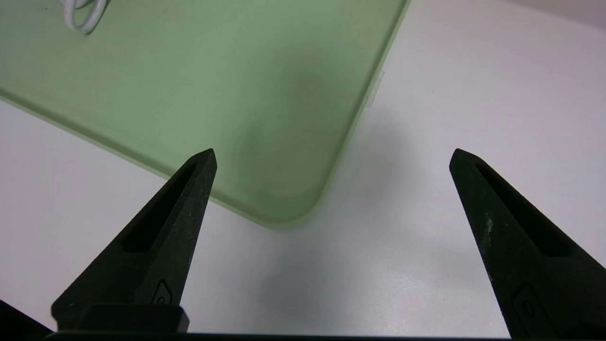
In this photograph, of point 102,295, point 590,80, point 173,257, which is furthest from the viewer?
point 590,80

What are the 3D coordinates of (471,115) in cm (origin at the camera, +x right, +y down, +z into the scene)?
(12.0, -4.1, 22.0)

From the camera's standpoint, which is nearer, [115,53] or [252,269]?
[252,269]

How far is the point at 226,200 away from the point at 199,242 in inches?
1.47

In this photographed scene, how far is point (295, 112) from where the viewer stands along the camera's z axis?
0.763 feet

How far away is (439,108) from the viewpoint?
223mm

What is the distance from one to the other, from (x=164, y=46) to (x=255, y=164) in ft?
0.42

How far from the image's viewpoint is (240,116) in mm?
236

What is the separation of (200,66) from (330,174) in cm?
13.5

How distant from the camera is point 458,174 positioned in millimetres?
109

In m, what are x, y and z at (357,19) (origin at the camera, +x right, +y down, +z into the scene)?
(0.040, -0.118, 0.236)

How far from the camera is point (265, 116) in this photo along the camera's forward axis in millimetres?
234

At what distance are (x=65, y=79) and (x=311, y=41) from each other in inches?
8.22

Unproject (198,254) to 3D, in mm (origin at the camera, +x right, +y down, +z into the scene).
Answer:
(-80, 61, 228)

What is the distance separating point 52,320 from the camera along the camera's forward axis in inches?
9.13

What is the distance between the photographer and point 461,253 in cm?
21.0

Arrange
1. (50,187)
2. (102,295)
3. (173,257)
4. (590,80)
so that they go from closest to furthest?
(102,295), (173,257), (590,80), (50,187)

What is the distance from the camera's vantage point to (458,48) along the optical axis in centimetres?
22.7

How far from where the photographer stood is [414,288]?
0.688 feet

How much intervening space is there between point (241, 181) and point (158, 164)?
0.224ft

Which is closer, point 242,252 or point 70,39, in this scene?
point 242,252

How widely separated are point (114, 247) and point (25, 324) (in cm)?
25.6

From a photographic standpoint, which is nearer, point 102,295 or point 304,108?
point 102,295
